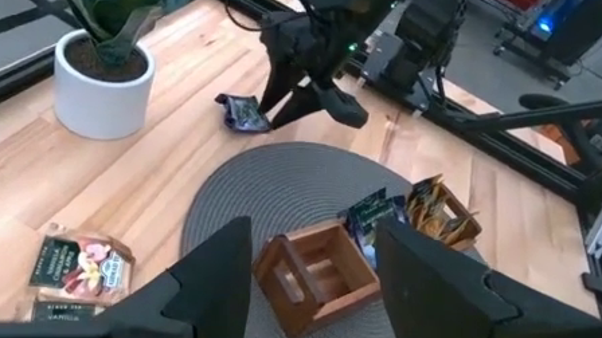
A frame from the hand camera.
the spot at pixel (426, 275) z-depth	79 millimetres
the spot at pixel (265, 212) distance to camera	465 millimetres
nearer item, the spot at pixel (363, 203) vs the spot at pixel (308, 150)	the spot at pixel (363, 203)
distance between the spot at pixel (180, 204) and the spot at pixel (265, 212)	90 millimetres
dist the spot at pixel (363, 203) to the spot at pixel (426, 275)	364 millimetres
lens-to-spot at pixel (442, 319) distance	74 millimetres
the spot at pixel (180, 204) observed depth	430 millimetres
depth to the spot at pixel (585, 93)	3664 millimetres
